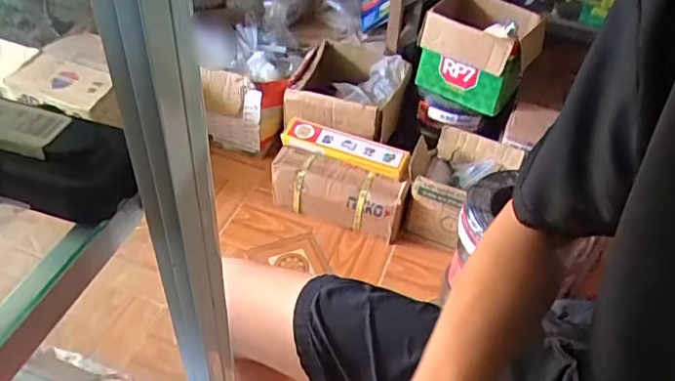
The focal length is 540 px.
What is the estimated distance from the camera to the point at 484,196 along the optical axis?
37.71 inches

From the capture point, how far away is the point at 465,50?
1.113 m

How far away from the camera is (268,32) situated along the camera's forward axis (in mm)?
1308

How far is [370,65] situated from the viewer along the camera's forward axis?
131.1 cm

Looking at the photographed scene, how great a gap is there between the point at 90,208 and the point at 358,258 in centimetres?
101.9

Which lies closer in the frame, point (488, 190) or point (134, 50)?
point (134, 50)

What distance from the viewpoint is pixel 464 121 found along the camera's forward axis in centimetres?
124.3

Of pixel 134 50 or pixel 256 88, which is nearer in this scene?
pixel 134 50

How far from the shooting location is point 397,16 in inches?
48.93

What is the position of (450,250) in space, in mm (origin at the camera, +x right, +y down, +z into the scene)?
(256, 136, 1230)

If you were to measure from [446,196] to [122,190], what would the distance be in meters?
0.952

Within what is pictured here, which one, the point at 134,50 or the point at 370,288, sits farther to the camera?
the point at 370,288

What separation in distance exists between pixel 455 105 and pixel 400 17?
0.244 m

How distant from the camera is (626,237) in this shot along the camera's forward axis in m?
0.293

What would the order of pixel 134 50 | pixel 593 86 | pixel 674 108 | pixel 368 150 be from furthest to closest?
1. pixel 368 150
2. pixel 593 86
3. pixel 674 108
4. pixel 134 50

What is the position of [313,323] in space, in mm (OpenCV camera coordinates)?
(-24, 135, 548)

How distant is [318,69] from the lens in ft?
4.145

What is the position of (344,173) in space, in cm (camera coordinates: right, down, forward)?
(1.6, -3.8, 120.4)

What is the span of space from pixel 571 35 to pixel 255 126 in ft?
2.539

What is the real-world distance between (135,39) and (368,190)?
104.4 centimetres

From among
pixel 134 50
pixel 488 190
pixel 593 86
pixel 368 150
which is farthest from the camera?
pixel 368 150

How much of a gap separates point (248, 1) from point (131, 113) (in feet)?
3.497

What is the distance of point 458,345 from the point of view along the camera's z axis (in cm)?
34.9
